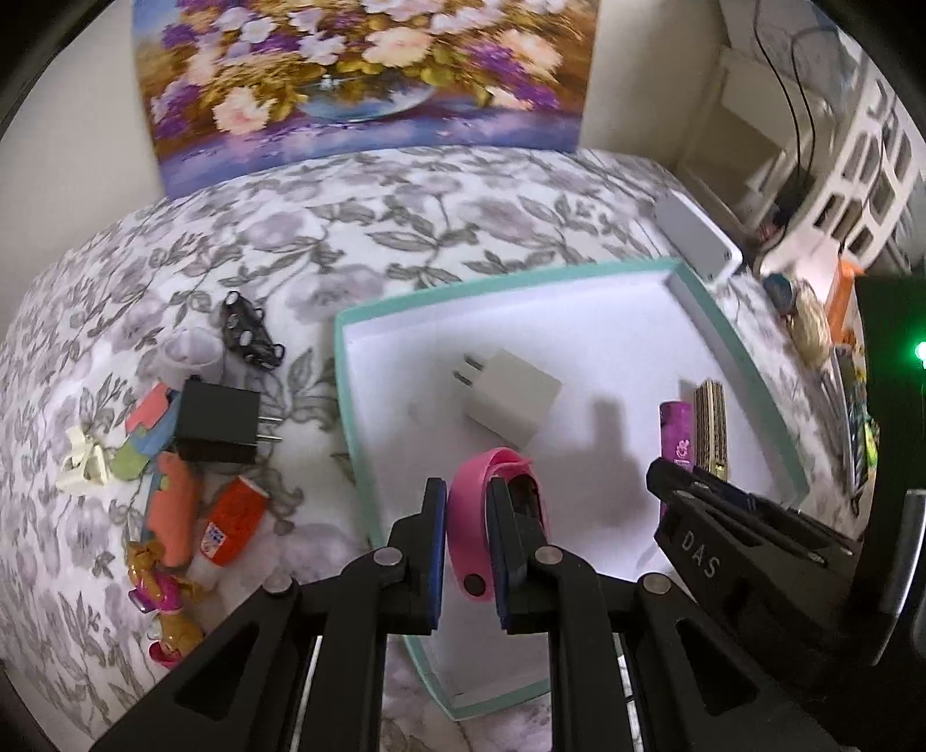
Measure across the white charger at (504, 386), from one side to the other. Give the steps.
Real size ≈ 4.3 cm
Edge pixels: (480, 423), (522, 360)
Size in the image = √((522 − 480)² + (423 − 360)²) = 76 px
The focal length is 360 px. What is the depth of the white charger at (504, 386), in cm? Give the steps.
Distance = focal length × real size / size in the image = 360 × 4.3 / 76 = 20.4 cm
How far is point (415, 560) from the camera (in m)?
0.077
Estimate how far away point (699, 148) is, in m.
0.419
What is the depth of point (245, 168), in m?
0.334
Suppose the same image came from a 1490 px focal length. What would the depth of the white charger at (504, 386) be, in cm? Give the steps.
Distance = focal length × real size / size in the image = 1490 × 4.3 / 76 = 84.3 cm
